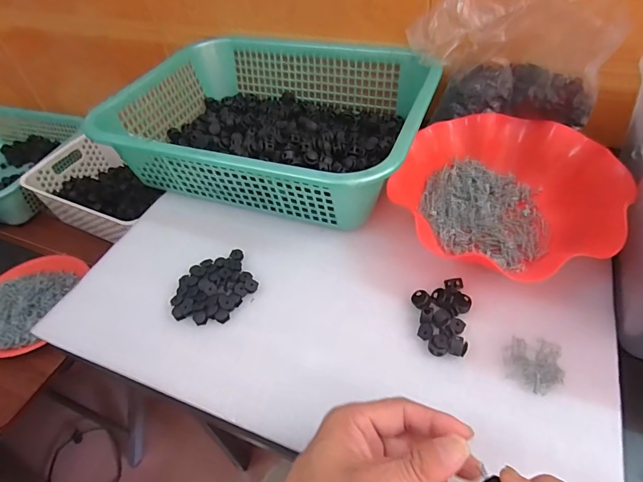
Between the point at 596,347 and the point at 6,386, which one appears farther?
the point at 6,386

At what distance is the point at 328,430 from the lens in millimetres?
259

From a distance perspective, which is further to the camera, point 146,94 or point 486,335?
point 146,94

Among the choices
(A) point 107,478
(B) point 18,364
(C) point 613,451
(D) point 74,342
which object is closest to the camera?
(C) point 613,451

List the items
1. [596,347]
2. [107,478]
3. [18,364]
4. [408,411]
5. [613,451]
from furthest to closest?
[107,478] → [18,364] → [596,347] → [613,451] → [408,411]

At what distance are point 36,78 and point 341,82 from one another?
1.006 m

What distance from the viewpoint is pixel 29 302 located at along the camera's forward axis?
26.97 inches

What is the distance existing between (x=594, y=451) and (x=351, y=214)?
11.19 inches

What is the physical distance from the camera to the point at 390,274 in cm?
42.4

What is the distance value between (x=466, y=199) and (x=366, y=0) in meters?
0.306

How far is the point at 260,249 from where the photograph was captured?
1.522ft

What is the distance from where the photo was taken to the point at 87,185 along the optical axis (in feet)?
2.681

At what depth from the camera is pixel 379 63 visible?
0.577 metres

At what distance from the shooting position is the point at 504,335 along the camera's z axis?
1.196 ft

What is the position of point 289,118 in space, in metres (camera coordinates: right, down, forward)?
(-0.046, -0.177, 0.596)

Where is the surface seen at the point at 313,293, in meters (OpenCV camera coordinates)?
(-0.008, 0.054, 0.422)

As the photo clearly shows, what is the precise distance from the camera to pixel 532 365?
1.116 feet

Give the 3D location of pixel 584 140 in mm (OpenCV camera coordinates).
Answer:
(280, -107, 438)

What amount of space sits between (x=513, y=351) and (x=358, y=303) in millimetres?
144

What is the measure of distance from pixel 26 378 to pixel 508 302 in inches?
26.75

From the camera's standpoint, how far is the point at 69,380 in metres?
1.062

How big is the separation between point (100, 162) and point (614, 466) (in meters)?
0.987

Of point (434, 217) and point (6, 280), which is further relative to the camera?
point (6, 280)
